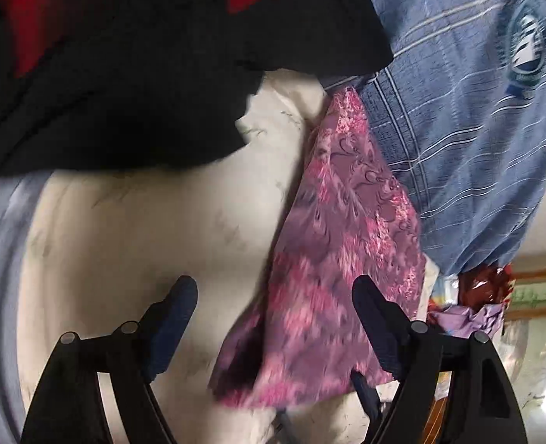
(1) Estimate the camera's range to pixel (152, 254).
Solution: About 10.9 centimetres.
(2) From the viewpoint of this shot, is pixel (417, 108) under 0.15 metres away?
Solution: No.
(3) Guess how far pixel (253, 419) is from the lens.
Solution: Looks like 13.5 centimetres.
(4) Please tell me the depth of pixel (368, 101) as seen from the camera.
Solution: 19.8 centimetres or so.
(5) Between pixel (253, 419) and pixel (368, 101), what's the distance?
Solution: It comes to 29.6 centimetres.
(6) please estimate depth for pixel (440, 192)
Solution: I'd say 29.7 centimetres.
